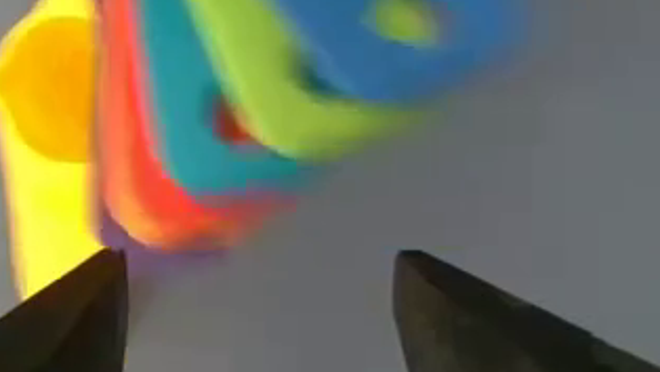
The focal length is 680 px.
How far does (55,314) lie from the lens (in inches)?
3.00

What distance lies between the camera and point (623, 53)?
24.3cm

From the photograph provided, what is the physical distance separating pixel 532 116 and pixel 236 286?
126 millimetres

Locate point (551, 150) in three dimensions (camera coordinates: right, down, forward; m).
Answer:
(0.075, -0.013, 0.252)

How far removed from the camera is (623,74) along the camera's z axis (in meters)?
0.24

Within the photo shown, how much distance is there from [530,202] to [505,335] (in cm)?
18.4

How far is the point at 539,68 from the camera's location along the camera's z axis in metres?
0.25

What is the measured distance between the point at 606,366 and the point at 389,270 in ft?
0.63

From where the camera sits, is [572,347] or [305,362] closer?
[572,347]

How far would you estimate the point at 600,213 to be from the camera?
0.841ft

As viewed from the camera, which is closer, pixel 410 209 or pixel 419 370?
pixel 419 370

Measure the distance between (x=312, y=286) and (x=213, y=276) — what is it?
0.130 feet

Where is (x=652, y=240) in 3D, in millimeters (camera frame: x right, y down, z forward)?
(108, 18, 257)

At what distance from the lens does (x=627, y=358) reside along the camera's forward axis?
2.99 inches

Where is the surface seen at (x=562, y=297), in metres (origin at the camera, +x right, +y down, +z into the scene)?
(0.081, 0.039, 0.264)

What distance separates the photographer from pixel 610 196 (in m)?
0.26

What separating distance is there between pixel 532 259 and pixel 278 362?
0.343 ft

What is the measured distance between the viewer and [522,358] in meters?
0.08

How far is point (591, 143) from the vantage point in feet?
0.82
